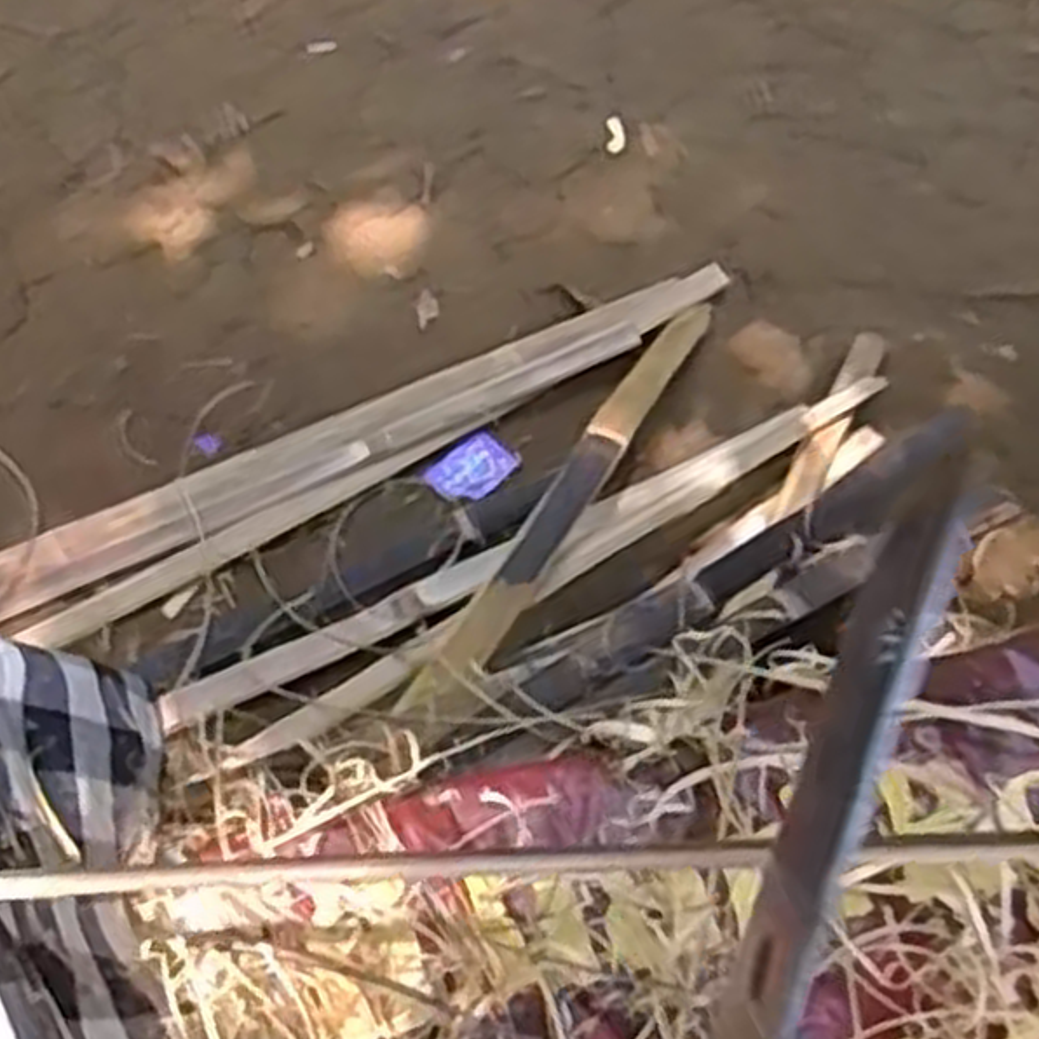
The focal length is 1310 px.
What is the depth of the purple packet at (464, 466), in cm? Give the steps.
Opposite edges: (434, 494), (507, 445)
Real span ≈ 8.5 cm
Span in the image = √((507 - 434)² + (494 - 445)²) = 88 px
Distance = focal length × real span / span in the image = 1310 × 8.5 / 88 = 126.5 cm
